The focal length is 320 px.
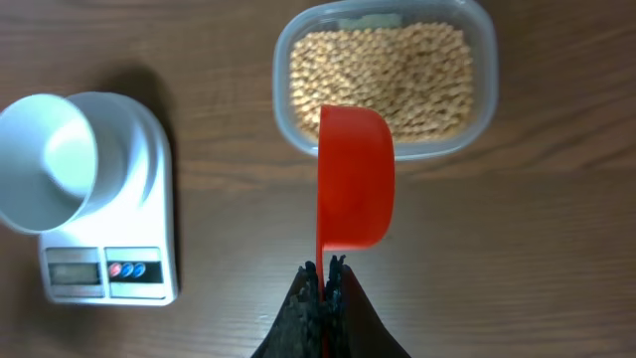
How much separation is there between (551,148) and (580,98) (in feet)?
0.16

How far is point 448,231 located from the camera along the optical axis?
0.29 metres

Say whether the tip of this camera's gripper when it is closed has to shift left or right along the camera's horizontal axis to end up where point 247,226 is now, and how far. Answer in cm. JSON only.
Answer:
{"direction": "left", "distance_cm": 6.8}

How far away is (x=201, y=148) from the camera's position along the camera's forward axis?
1.111ft

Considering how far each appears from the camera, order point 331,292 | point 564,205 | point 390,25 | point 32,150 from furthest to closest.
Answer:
point 32,150
point 564,205
point 390,25
point 331,292

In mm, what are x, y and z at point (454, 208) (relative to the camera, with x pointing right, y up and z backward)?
(126, -28, -291)

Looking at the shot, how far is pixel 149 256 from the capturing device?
12.76 inches

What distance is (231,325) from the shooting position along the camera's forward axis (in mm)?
327

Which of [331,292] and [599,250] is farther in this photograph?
[599,250]

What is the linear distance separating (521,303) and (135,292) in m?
0.37

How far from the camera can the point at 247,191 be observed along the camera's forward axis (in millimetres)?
328

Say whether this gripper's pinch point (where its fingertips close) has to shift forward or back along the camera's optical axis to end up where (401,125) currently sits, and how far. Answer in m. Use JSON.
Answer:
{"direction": "forward", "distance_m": 0.155}

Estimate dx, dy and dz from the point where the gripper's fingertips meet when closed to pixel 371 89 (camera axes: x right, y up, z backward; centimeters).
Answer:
(4.6, 10.6, -16.7)

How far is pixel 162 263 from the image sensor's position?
12.67 inches

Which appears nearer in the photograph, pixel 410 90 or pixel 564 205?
pixel 410 90

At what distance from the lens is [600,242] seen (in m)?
0.27

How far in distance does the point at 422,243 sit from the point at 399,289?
48 mm

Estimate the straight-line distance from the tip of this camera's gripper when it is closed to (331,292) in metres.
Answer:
0.02

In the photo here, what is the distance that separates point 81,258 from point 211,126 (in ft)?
0.64

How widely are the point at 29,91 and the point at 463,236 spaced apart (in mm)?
509

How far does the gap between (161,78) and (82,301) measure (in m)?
0.26

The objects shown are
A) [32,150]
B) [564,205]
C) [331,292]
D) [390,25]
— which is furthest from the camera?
[32,150]

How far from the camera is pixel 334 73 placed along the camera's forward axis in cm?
26.0

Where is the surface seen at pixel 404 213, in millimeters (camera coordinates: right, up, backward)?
(83, -33, -299)

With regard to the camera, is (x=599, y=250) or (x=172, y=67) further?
(x=172, y=67)

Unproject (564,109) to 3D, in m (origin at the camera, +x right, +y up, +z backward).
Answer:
(0.217, 0.058, -0.277)

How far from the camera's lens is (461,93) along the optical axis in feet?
0.79
